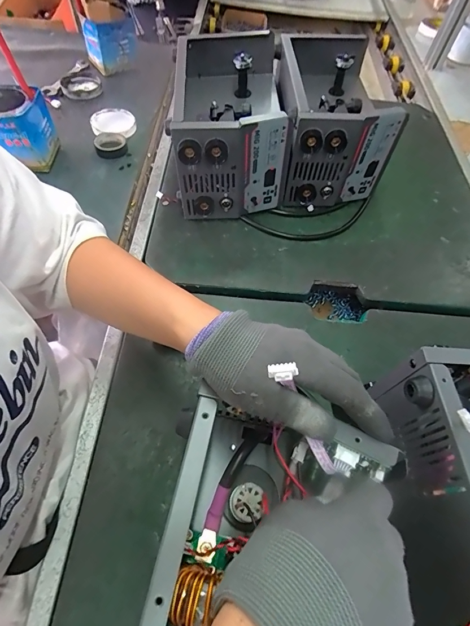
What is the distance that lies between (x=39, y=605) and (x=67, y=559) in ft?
0.12

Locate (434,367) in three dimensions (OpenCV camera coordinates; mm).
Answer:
(169, 47, 291)

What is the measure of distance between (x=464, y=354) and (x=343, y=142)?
0.35 meters

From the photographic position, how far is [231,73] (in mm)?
625

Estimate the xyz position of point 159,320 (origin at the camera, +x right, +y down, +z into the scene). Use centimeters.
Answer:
(-6.3, 0.6, 28.6)

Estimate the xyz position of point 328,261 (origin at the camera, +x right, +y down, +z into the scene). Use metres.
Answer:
(0.154, -0.084, 0.568)

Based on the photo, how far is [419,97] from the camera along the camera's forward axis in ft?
3.05

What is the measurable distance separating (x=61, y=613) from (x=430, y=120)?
109.6 centimetres

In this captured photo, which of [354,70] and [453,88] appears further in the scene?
[453,88]

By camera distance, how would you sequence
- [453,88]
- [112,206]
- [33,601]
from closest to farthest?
[33,601] < [112,206] < [453,88]

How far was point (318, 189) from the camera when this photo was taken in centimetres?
59.8

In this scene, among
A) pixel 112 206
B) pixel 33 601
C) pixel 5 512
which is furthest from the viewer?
pixel 112 206

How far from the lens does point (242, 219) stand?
0.59 meters

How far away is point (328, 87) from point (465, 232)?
379 mm

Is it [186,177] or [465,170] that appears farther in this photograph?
[465,170]

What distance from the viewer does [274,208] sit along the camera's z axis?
60.3 centimetres

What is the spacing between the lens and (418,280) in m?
0.56

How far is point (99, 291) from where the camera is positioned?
338mm

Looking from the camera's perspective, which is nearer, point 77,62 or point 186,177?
point 186,177

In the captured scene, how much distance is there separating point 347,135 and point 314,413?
1.441ft

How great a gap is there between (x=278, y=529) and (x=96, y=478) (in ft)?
0.86

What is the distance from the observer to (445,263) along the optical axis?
58.1 centimetres

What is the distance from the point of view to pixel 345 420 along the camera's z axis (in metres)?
0.27
